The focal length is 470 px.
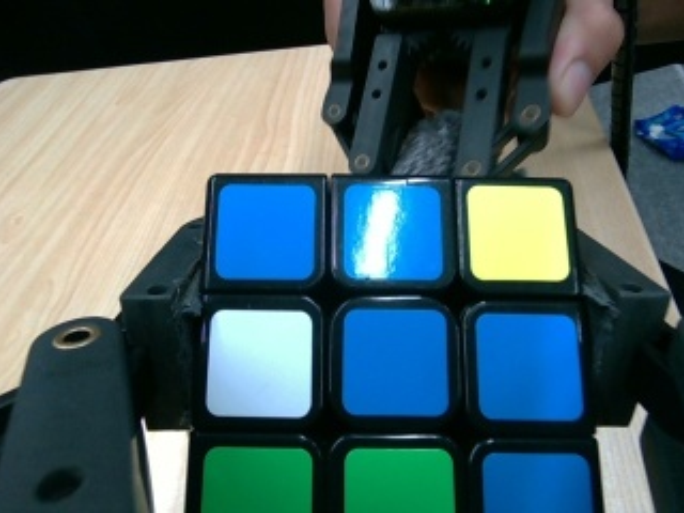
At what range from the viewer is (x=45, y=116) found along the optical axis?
457 millimetres

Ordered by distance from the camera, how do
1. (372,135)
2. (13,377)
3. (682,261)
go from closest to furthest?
(372,135)
(13,377)
(682,261)

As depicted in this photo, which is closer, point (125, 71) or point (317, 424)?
point (317, 424)

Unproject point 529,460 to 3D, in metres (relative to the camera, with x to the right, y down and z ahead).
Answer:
(0.028, 0.030, 0.068)

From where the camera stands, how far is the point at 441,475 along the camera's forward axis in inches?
2.69

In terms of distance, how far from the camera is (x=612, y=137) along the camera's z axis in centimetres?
29.1

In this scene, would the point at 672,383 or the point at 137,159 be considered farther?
the point at 137,159

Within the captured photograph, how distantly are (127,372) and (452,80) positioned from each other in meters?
0.160

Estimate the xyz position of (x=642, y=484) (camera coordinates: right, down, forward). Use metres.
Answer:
(0.113, 0.086, 0.174)

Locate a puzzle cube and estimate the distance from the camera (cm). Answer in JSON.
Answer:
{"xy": [385, 347], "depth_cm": 7.4}

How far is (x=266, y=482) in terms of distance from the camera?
0.070 m

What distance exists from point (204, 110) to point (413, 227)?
0.384 metres

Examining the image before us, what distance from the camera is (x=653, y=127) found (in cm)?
136.6

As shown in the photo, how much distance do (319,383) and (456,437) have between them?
0.023 meters

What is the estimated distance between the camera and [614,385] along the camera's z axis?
0.250 feet

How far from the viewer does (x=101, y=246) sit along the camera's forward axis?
1.028 ft

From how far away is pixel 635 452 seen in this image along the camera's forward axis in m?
0.181

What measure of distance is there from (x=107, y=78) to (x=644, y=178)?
1358mm
